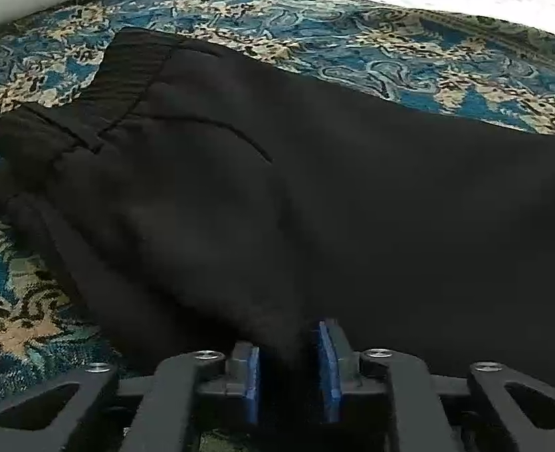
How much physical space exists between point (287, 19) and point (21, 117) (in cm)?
29.8

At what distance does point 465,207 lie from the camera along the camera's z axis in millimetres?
220

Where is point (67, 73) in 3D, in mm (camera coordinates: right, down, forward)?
(-160, -115, 344)

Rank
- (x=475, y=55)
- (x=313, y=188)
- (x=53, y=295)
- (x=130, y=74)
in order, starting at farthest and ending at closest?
1. (x=475, y=55)
2. (x=130, y=74)
3. (x=313, y=188)
4. (x=53, y=295)

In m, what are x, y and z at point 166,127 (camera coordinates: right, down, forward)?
(-0.054, -0.048, 0.238)

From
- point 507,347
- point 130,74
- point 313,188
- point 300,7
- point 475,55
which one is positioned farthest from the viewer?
point 300,7

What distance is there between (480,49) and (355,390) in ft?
1.403

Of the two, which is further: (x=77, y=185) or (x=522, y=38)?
(x=522, y=38)

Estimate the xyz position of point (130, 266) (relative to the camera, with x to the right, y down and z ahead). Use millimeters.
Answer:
(-53, 15, 175)

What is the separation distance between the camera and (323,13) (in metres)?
0.462

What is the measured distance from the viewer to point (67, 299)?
0.186m

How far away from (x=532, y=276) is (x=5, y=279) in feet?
0.728

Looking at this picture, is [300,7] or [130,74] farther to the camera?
[300,7]

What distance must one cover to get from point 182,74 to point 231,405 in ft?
0.723

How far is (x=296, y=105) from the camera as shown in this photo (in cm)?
26.4

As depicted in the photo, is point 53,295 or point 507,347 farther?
point 53,295

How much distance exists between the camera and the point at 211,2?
48.5 cm

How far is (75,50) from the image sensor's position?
379 mm

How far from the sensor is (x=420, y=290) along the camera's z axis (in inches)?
7.25

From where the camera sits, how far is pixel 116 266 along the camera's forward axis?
0.177 meters

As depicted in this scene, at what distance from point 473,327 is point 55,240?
0.541ft

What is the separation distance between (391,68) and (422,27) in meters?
0.116

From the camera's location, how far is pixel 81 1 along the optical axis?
0.489 metres
